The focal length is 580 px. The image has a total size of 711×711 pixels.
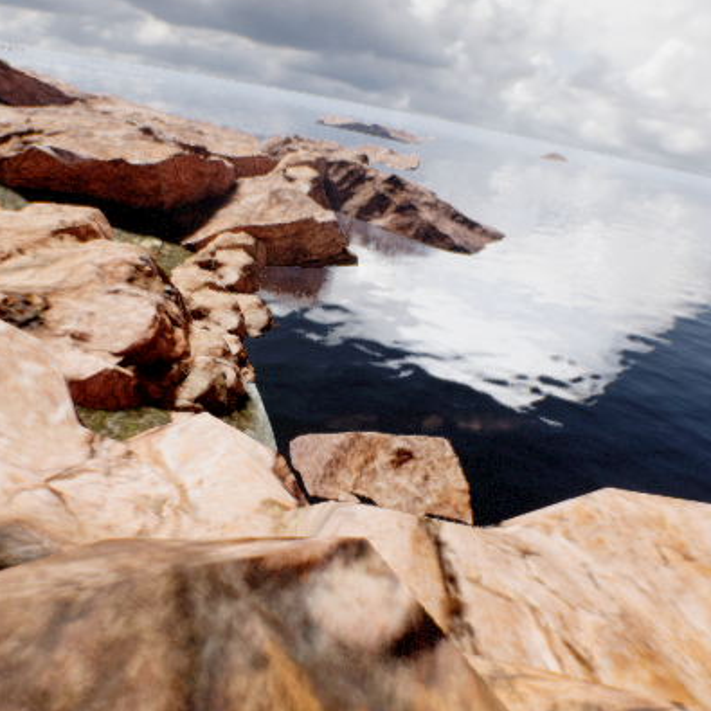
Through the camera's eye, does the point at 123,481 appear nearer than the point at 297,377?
Yes

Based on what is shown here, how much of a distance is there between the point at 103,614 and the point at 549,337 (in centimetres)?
8185

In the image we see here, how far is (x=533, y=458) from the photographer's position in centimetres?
5297

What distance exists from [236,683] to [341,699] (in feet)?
2.50

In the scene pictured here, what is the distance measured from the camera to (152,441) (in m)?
14.6

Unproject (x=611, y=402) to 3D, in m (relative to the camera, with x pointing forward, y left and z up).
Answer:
(67.06, -27.16, -5.18)

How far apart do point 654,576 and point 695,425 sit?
61.6 metres

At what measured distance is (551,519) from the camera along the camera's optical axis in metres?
14.1

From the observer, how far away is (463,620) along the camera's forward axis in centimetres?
864

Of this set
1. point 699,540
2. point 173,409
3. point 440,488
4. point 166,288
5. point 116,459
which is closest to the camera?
point 116,459

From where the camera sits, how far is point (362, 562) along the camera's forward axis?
16.7ft

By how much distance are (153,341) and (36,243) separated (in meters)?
20.9

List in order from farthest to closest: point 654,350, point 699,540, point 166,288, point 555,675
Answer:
1. point 654,350
2. point 166,288
3. point 699,540
4. point 555,675

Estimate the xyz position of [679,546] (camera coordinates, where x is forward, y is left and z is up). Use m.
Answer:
(13.74, -6.97, -4.21)

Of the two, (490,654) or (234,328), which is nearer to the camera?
(490,654)

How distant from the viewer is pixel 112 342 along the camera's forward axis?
41.2 metres

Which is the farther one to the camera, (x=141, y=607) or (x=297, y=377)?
(x=297, y=377)

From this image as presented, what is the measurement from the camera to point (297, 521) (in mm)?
11389

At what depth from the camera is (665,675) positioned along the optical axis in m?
8.98

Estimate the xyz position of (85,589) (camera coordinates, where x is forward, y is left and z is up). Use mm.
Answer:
(3844, 1915, -1656)

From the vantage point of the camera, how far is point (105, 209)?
74060 mm

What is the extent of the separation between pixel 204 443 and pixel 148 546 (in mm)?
9943

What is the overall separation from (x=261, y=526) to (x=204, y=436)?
4.21 meters
